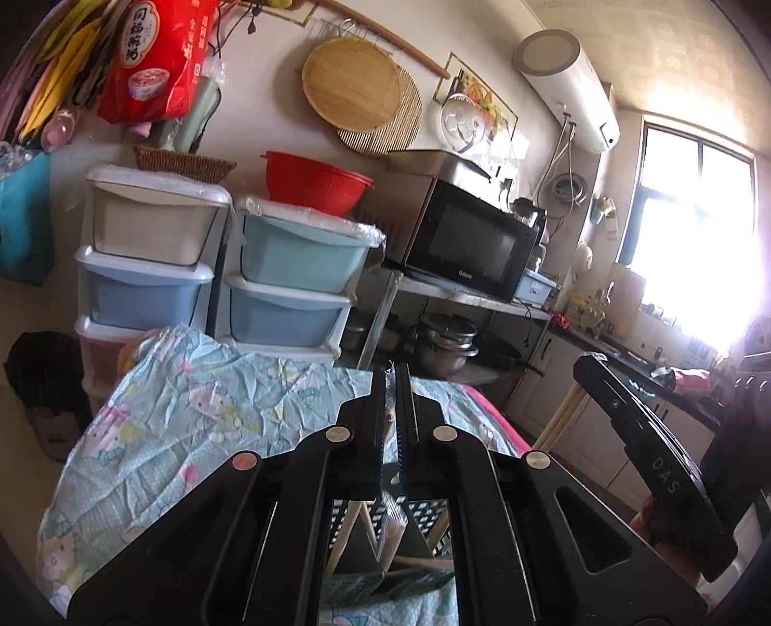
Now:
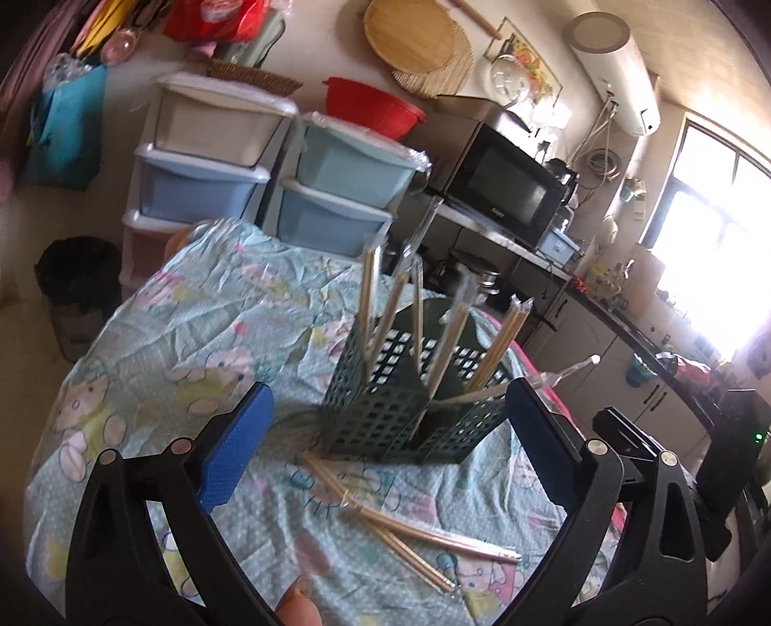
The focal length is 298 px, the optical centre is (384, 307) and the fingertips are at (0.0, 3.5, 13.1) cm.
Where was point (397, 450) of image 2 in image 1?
[367, 596]
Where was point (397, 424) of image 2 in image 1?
[360, 584]
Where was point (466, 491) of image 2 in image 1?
[448, 617]
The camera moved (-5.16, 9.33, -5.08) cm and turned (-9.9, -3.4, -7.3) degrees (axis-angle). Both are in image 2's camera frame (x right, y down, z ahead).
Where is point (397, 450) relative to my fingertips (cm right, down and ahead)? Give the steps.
Same point in image 1: (367, 596)
Lens distortion: too large to triangulate
Depth by eye ≈ 27.8 cm
Right of the camera ≈ 1.3 cm
Down from the camera ≈ 14.6 cm
From the fingertips = (right, down, depth) - fingertips = (1.3, 14.6, 27.8) - (0.0, 3.5, 13.1) = (1.3, 11.1, 14.7) cm
Between the fingers? no
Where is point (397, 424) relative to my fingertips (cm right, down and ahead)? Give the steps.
Same point in image 1: (360, 584)
Lens distortion: too large to triangulate
Depth by eye ≈ 25.2 cm
Right of the camera ≈ 1.1 cm
Down from the camera ≈ 10.6 cm
From the fingertips = (right, down, depth) - fingertips = (1.1, 10.6, 25.2) - (0.0, 3.5, 13.1) = (1.1, 7.1, 12.1) cm
Between the fingers? no
